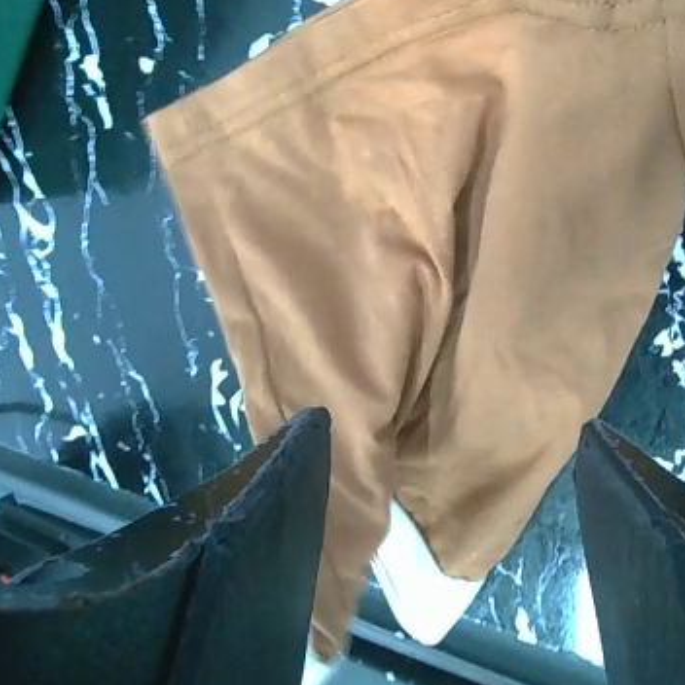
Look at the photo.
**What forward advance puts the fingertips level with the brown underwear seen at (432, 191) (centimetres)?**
8

